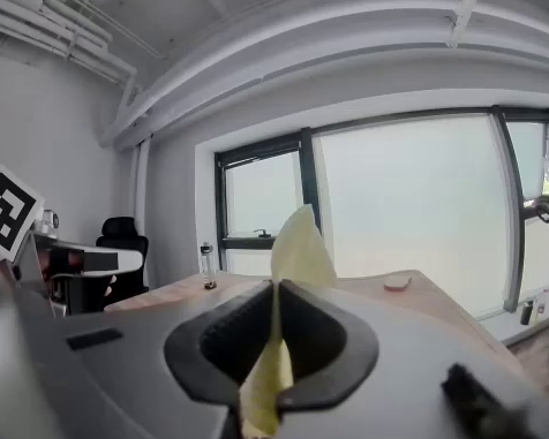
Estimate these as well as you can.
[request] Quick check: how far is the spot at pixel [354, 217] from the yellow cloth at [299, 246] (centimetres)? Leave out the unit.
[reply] 124.7
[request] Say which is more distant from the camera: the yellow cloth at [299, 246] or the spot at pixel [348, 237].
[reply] spot at pixel [348, 237]
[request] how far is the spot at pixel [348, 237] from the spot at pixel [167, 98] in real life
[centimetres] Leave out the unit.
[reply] 176.4
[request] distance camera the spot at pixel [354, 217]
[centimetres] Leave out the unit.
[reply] 122.9
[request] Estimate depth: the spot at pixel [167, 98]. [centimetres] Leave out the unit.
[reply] 101.8
